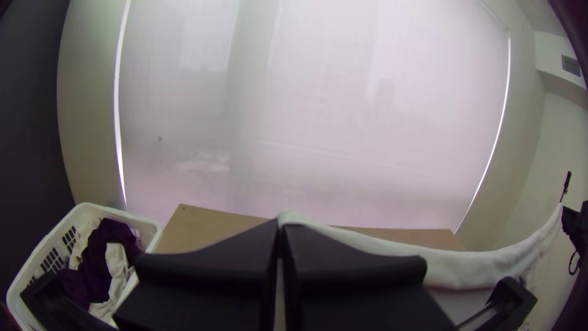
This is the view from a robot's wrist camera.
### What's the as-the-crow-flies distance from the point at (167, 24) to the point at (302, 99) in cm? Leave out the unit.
56.2

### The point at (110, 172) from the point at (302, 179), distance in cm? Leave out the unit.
88.6

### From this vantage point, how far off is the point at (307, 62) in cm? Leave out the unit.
61.5

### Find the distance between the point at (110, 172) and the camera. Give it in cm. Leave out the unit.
76.6

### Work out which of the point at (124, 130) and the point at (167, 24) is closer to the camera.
point at (167, 24)

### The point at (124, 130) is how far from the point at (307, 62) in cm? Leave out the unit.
75.3

